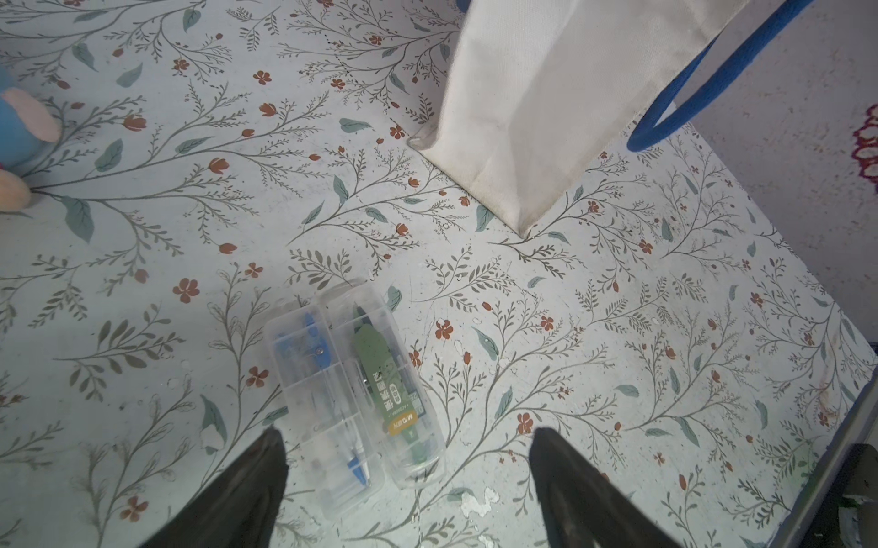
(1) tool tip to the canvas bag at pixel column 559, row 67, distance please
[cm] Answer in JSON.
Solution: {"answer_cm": 23.2}
